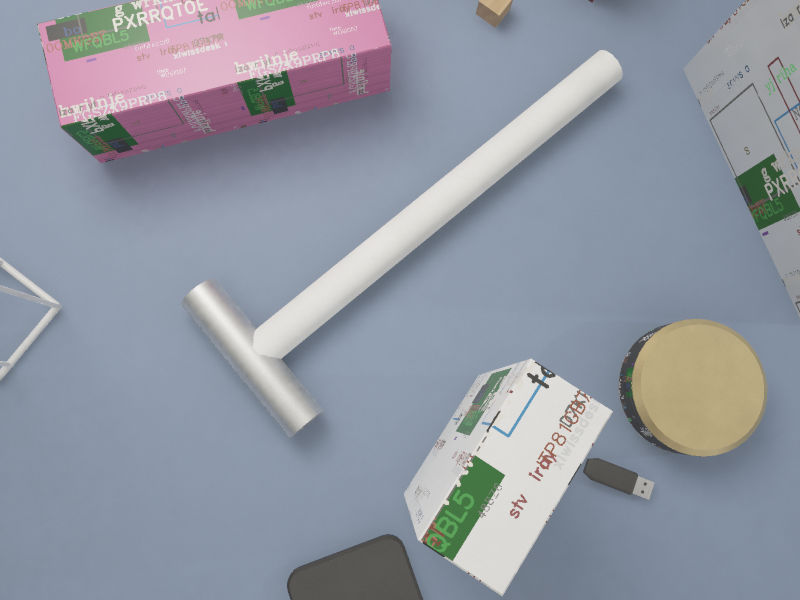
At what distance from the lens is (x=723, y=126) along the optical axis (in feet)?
1.69

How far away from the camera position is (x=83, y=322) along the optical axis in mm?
499

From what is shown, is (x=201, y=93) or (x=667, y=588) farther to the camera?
(x=667, y=588)

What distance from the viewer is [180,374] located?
49.6cm

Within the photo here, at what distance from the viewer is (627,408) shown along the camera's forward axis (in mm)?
488

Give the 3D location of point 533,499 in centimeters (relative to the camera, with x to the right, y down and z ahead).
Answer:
(5.6, 8.4, 32.1)

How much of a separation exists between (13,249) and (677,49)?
47.4 cm

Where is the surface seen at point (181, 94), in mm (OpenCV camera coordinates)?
(-129, -122, 452)

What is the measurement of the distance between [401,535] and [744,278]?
28.6 cm

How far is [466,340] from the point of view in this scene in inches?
19.86

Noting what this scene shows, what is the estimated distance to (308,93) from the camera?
495mm

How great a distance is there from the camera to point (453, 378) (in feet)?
1.64

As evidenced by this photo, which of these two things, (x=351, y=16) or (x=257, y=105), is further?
(x=257, y=105)

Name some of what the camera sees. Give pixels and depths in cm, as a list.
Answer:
- box [207,67]: 45.5 cm
- hammer [381,251]: 48.5 cm

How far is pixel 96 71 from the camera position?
1.484ft

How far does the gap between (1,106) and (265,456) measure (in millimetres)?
297

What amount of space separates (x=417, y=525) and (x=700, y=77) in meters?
0.36
